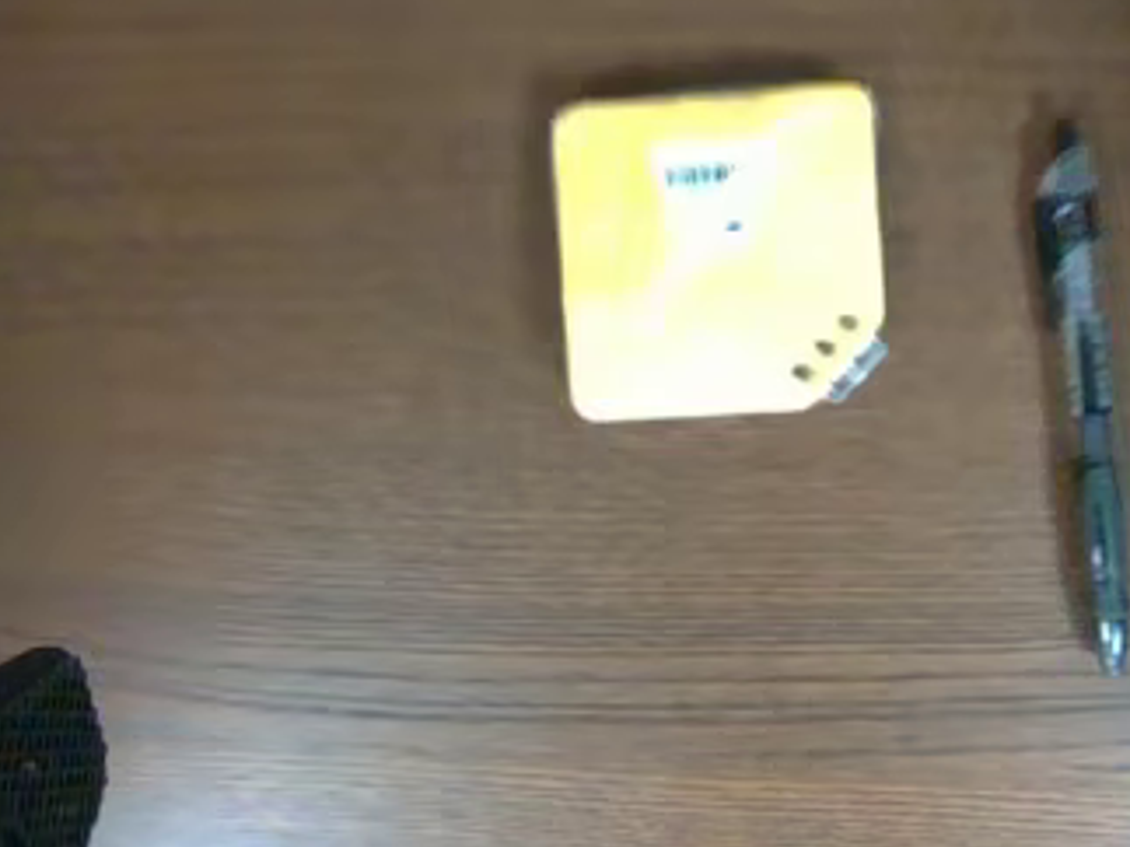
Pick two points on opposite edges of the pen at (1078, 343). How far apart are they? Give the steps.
Physical size ≈ 14.2 cm
Endpoints: (1060, 127), (1106, 675)
Size in pixels = √((1106 - 1060)² + (675 - 127)²) = 550 px
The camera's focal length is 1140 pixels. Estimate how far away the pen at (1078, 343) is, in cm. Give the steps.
Depth = focal length · physical size / size in pixels = 1140 · 14.2 / 550 = 29.4 cm
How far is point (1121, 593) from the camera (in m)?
0.292
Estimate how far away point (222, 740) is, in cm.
32.8
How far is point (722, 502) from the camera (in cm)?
30.5
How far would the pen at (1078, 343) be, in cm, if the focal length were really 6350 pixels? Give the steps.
Depth = focal length · physical size / size in pixels = 6350 · 14.2 / 550 = 163.9 cm
